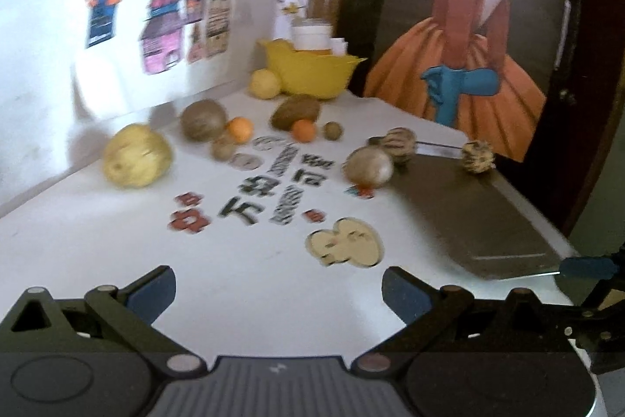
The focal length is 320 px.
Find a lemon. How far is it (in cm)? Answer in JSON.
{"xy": [265, 85], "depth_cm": 57.2}
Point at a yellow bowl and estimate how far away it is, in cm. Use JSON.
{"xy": [323, 77], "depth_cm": 59.1}
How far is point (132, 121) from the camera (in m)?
0.346
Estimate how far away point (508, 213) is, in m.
0.337
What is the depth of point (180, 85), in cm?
40.3
